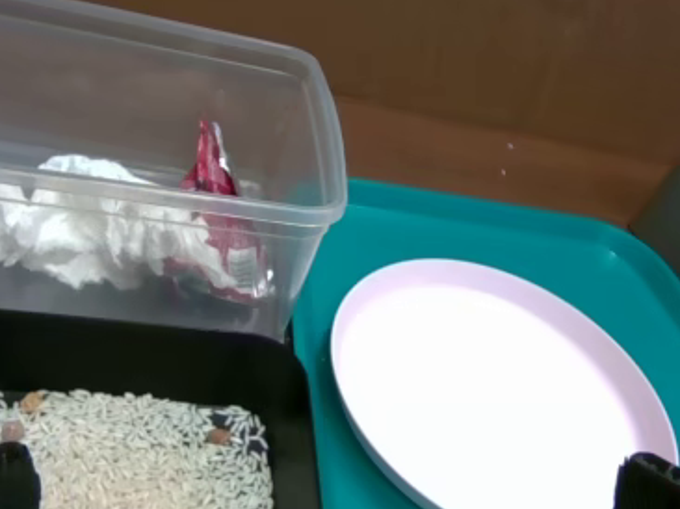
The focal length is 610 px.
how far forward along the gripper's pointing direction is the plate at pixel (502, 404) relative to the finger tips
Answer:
about 18.4 cm
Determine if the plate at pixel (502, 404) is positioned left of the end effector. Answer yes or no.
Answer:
no
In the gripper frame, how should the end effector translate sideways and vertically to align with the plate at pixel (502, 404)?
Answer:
right: 9.2 cm / down: 13.5 cm
